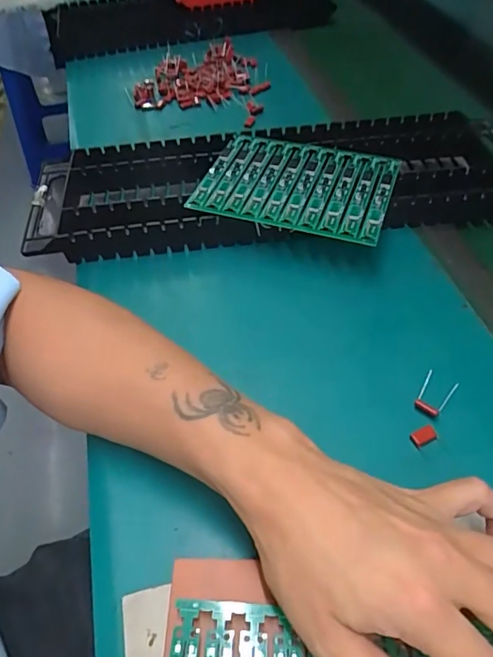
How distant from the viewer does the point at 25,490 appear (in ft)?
3.42

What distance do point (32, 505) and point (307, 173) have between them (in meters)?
0.94

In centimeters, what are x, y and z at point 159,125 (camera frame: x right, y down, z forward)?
(-10.6, -24.6, 59.4)

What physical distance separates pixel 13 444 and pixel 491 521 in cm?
101.6

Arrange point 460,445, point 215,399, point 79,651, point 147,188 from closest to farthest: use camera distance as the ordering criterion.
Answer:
point 215,399 < point 460,445 < point 79,651 < point 147,188

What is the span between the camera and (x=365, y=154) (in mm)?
460

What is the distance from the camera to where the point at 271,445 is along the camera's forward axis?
256 millimetres

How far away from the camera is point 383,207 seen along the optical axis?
409mm

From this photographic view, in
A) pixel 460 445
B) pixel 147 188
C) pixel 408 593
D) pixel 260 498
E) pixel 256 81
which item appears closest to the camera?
pixel 408 593

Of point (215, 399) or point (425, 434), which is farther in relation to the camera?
point (425, 434)

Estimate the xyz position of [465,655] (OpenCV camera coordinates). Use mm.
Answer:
(90, 135, 202)

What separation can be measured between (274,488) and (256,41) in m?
0.72

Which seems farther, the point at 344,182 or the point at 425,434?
the point at 344,182

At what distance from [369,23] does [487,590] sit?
0.81m

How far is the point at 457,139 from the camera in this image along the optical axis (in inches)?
19.31

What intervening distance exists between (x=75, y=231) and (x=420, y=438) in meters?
0.32

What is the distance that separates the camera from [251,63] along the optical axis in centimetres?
66.2

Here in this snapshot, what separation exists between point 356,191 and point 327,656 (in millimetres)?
336

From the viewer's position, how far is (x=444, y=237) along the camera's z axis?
1.450ft

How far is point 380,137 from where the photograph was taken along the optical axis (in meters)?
0.49

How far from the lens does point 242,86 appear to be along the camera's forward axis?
622 mm

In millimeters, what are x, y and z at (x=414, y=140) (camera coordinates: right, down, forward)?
(169, -190, 494)

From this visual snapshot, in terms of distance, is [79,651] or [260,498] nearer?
[260,498]
